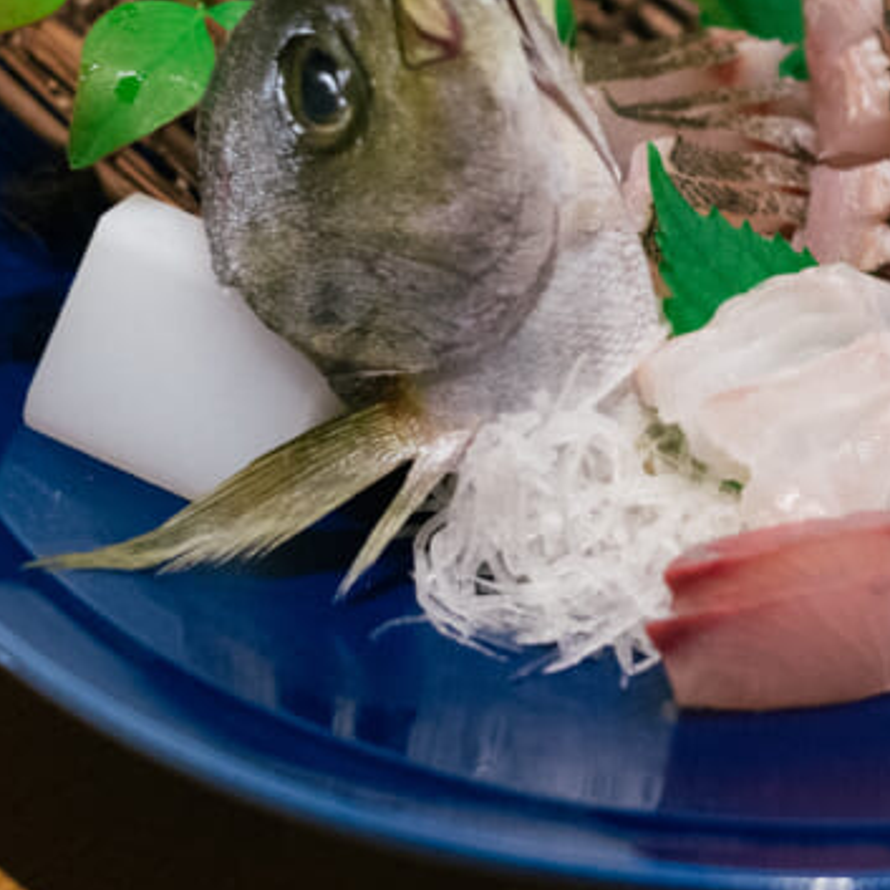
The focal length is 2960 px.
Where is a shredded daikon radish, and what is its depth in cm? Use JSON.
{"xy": [566, 533], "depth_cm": 43.6}
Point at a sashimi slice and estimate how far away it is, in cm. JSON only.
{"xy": [840, 639], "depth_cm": 40.3}
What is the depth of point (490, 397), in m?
0.443
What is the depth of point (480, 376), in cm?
44.0
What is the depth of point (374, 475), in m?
0.431
